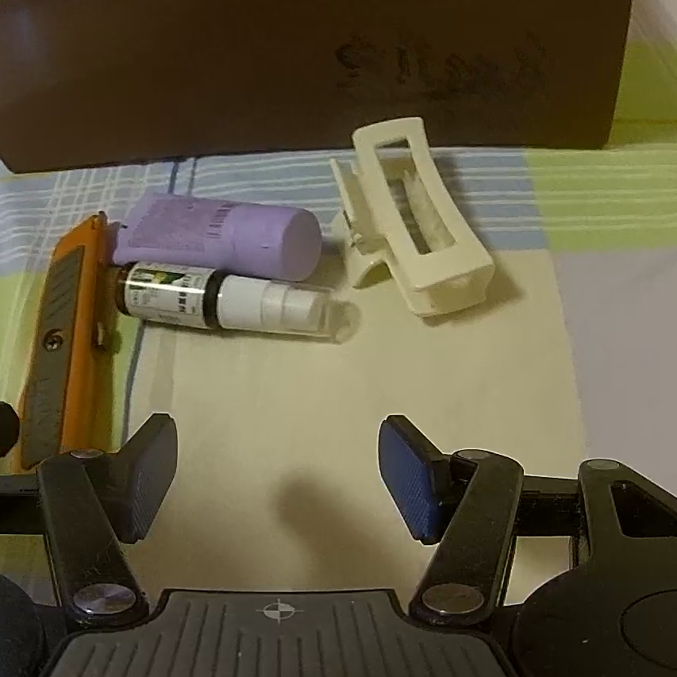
Identify the direction, left or right, in which the small spray bottle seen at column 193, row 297 must move to be horizontally centred in the picture.
right
Is the small spray bottle skinnier than 9.3 millimetres? Reply YES or NO.
NO
